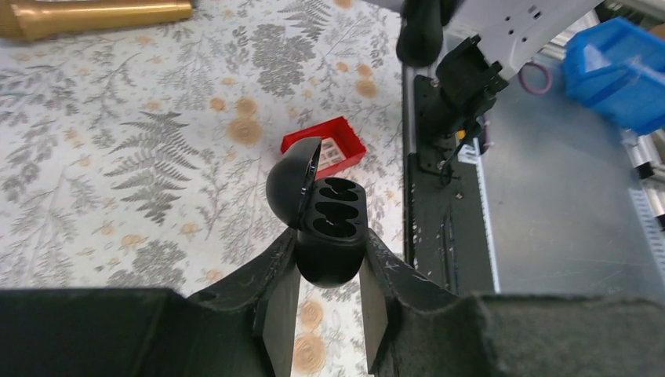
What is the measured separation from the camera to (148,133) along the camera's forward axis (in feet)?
1.376

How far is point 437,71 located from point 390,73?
0.136m

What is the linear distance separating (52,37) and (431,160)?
54.9 centimetres

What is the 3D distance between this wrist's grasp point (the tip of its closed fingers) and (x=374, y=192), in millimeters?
332

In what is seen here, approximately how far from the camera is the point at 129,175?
390mm

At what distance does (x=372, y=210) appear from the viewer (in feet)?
1.518

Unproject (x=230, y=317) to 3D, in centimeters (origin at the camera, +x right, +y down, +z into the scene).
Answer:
(-1.4, 1.7, 4.5)

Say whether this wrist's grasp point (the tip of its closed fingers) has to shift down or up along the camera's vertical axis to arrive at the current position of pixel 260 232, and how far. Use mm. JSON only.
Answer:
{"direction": "down", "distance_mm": 30}

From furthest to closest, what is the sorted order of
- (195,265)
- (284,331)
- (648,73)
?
(648,73) > (195,265) > (284,331)

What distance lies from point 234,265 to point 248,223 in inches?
2.05

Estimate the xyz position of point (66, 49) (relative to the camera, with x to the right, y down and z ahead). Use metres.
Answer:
(-0.351, -0.187, 0.437)

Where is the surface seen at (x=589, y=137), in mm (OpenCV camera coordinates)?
(519, -112, 679)

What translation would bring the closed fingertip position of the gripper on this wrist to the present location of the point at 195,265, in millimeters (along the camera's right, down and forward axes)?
(-150, 61, 220)

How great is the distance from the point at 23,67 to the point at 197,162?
24.1cm

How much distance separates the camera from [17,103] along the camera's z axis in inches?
15.34

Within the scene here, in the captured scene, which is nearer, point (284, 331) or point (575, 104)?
point (284, 331)

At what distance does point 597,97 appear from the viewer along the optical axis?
2.251ft

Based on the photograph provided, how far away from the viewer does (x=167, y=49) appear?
48.2 cm

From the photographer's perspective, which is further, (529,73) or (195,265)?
(529,73)

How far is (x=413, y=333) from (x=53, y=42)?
0.582 meters

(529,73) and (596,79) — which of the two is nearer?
(596,79)

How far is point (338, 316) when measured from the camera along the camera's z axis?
389 mm

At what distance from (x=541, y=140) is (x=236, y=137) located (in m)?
0.551

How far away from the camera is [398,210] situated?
474 mm

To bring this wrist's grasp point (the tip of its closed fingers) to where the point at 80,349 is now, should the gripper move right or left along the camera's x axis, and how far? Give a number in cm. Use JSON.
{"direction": "left", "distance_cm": 2.1}

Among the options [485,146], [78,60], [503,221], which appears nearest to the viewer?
[78,60]

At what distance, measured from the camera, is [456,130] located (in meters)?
0.542
